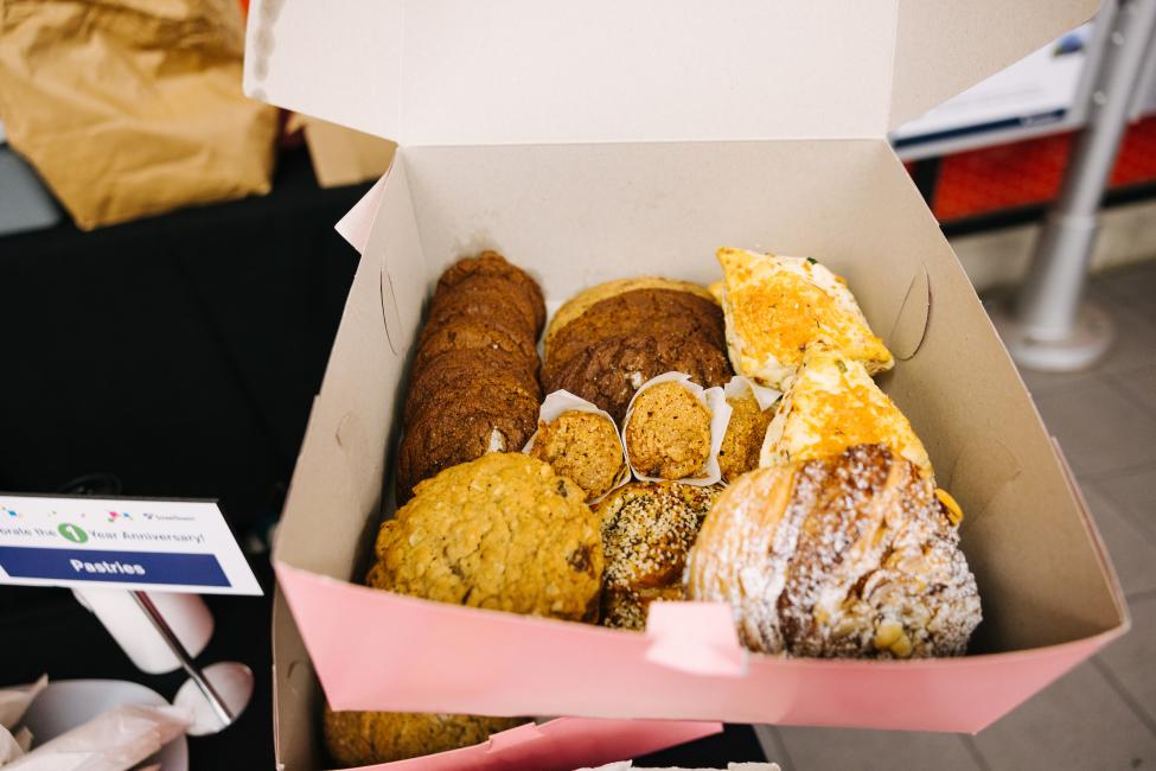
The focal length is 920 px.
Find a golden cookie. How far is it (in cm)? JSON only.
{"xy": [497, 541], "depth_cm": 38.3}
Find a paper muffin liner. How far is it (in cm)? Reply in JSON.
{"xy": [716, 426], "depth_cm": 46.0}
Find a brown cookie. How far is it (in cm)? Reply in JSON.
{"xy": [634, 369], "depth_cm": 48.1}
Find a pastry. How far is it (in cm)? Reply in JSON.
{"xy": [838, 561], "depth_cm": 34.8}
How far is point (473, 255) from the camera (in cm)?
57.0
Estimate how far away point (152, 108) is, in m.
0.613
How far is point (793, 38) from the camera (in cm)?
48.8
